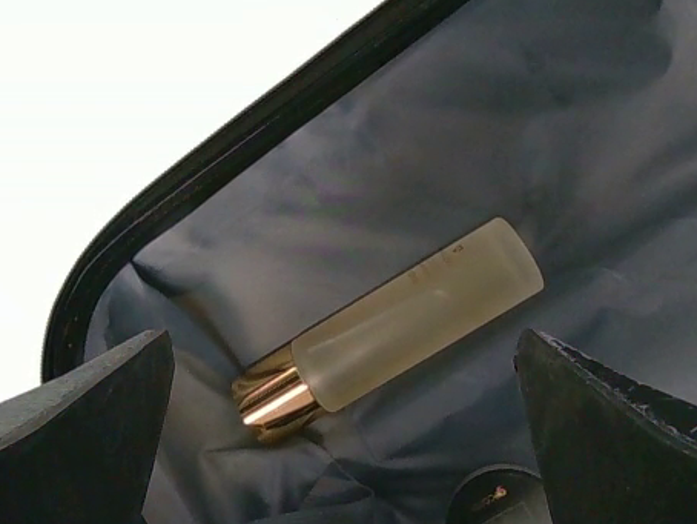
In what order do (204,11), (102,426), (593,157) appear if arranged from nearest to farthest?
(102,426)
(593,157)
(204,11)

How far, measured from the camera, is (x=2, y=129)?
0.415m

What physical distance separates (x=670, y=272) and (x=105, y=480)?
27.3 cm

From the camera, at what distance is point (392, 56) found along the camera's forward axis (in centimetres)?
25.0

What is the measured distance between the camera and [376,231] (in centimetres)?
29.7

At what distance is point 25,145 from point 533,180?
0.334 meters

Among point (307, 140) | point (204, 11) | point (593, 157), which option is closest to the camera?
point (307, 140)

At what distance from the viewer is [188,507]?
26.2 centimetres

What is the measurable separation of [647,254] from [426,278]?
109mm

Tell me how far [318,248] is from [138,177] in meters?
0.160

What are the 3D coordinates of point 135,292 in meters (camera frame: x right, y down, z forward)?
(-0.096, 0.014, 0.271)

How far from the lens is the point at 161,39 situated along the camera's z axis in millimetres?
397

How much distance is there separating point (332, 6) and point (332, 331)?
0.672 ft

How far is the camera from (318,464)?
29.7 centimetres

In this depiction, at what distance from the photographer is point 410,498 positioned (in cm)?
30.0

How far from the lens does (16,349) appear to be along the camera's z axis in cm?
38.9

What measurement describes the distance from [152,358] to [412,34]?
17.5 centimetres

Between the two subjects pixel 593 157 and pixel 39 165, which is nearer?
pixel 593 157

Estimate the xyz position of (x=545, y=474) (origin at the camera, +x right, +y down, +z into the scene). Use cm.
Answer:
(4.3, 4.6, 12.9)

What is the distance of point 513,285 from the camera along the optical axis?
0.967 ft

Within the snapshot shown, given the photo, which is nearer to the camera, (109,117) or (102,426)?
(102,426)

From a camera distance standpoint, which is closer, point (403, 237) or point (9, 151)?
point (403, 237)

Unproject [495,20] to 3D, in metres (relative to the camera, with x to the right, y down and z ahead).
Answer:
(0.064, -0.105, 0.262)
